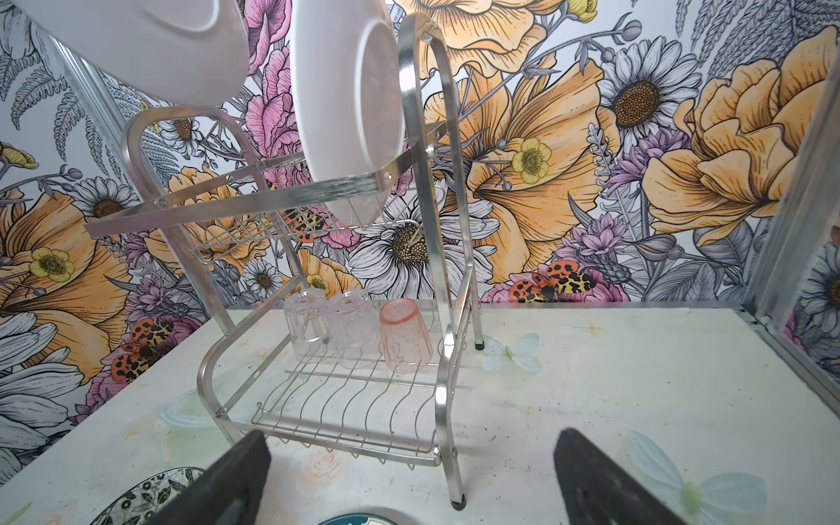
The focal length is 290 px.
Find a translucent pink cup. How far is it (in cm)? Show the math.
Pixel: (407, 347)
Edges: (382, 341), (427, 330)
Size in pixels = √((427 − 382)² + (341 − 330)²) = 46 px
Real size ≈ 6.5 cm
Distance from the camera = focal length × real size ÷ size in pixels = 290 × 6.5 ÷ 46 = 41.0 cm
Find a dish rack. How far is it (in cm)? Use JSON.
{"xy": [395, 409], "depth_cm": 43.5}
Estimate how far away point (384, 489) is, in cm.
34.8
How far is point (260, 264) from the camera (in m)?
0.773
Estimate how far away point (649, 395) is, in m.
0.377
